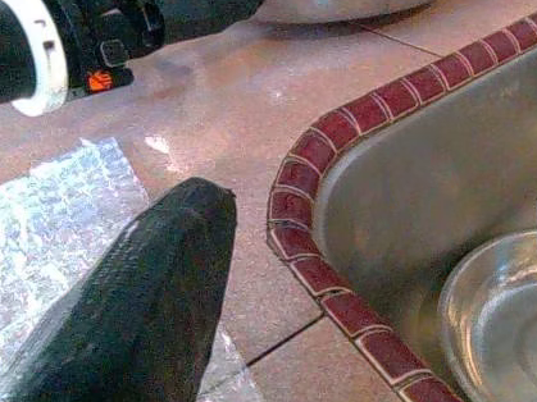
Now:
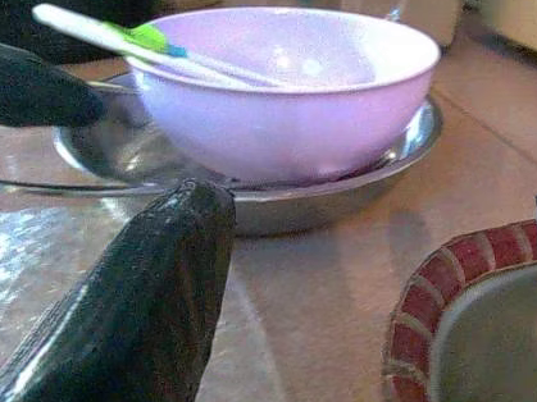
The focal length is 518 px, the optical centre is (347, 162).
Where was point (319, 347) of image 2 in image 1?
hidden
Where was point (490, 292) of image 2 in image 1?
[363, 154]
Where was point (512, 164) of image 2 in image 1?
[370, 46]
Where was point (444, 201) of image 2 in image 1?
[312, 93]
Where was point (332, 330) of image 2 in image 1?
hidden
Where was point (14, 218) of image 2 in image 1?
out of view
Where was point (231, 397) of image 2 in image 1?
hidden
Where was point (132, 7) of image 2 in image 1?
out of view
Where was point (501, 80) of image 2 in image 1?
out of view
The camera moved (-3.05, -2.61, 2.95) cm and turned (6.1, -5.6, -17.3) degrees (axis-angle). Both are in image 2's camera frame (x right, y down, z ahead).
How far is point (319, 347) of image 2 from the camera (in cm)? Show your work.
Match in image 1: hidden, so can't triangulate
Depth by eye ≈ 16.4 cm
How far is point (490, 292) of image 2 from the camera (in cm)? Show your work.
Match in image 1: (363, 154)
Lens distortion: small
Corrected for the turn = (363, 154) rotated by (-6.1, 5.6, 17.3) degrees = (407, 222)
Parallax in x = 407 − 490 = -83 px
Pixels from centre = 407 − 347 = 60 px
Depth = (focal length × move right − pixels from centre × move ahead) / parallax = (518 × (-3.05) − 60 × 2.95) / (-83) = (-1579.9 − 177) / (-83) = -1756.9 / (-83) = 21.2 cm
